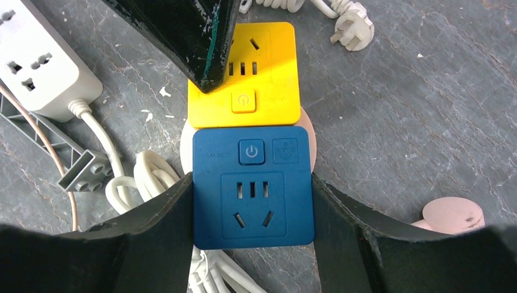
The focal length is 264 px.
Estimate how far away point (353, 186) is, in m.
0.218
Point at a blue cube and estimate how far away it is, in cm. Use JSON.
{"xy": [253, 189], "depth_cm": 12.9}
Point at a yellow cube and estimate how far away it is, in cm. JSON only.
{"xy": [256, 91], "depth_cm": 13.5}
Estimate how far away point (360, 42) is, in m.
0.222
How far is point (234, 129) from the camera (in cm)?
13.2
